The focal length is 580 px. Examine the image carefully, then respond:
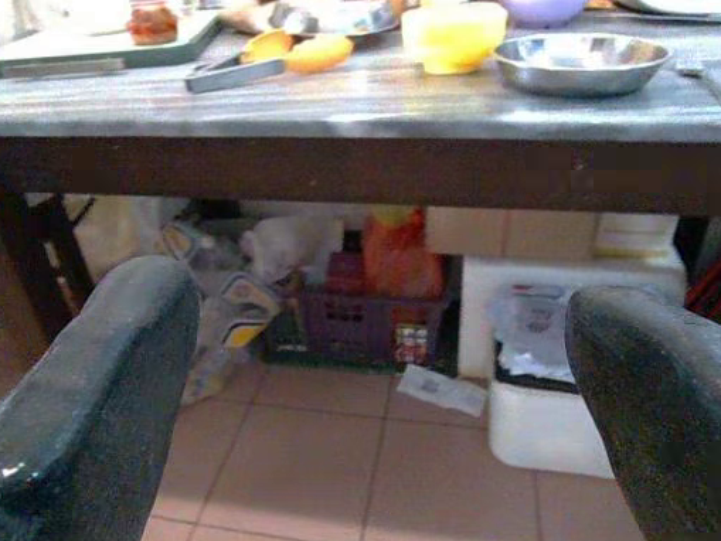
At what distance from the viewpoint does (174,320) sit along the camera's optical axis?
8.5 centimetres

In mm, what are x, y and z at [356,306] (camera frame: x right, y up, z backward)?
(-9, -70, -1140)

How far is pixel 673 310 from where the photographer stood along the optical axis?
8.4 cm

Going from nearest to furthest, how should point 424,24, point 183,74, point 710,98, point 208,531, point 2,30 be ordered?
1. point 710,98
2. point 424,24
3. point 183,74
4. point 208,531
5. point 2,30

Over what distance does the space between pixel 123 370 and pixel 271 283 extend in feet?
3.506

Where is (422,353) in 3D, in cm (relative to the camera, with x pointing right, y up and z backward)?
(12.5, -16.6, -117.5)

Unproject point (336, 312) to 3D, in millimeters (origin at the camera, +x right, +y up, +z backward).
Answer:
(-48, -82, -1157)

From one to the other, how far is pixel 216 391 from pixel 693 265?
0.987 metres

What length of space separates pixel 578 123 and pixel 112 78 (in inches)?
20.00

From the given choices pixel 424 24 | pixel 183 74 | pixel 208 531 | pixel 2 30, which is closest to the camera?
pixel 424 24

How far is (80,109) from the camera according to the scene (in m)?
0.546

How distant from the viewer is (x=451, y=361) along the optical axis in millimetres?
1181

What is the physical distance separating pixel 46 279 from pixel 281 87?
399 mm

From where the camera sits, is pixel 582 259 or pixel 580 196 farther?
pixel 582 259

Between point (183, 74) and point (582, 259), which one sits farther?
point (582, 259)

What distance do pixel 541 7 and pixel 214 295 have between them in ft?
2.264

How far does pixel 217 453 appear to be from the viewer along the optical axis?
3.455 ft

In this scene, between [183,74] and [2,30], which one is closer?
[183,74]

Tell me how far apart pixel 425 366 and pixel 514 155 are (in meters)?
0.741

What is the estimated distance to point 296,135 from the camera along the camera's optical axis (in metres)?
0.495

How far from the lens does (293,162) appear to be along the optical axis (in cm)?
53.7

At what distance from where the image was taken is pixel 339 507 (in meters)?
0.957

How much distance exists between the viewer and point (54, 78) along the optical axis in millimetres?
669
